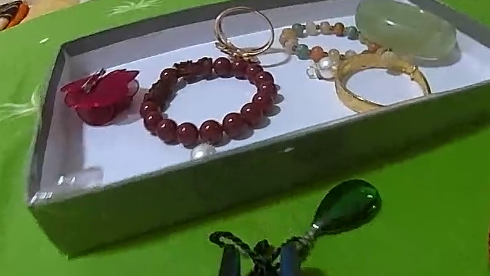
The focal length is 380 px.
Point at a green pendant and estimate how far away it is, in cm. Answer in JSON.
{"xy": [352, 201], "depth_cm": 15.2}
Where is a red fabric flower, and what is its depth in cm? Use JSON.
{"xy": [99, 96], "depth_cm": 20.1}
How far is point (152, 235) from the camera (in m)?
0.153
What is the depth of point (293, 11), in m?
0.292
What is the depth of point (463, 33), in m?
0.251
